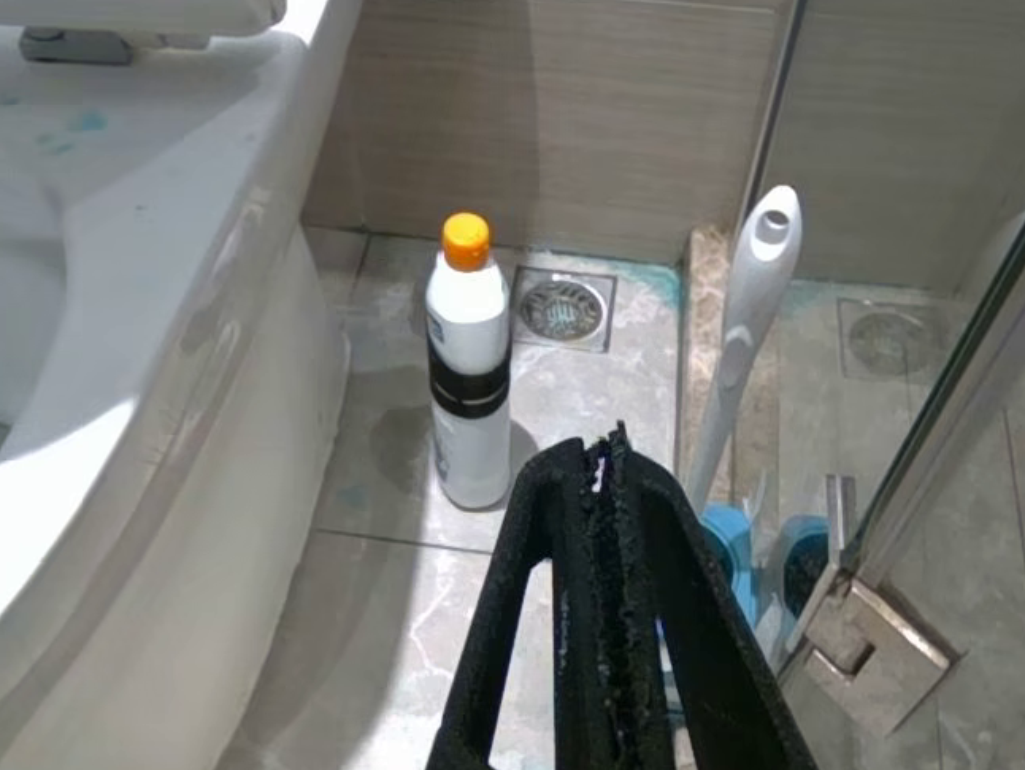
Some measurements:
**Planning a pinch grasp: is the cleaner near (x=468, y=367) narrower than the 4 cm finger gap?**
no

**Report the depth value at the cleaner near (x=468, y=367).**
About 74.7 cm.

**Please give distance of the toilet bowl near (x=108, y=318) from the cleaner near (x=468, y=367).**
Approximately 32.4 cm.

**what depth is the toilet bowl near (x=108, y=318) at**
The depth is 46.5 cm.

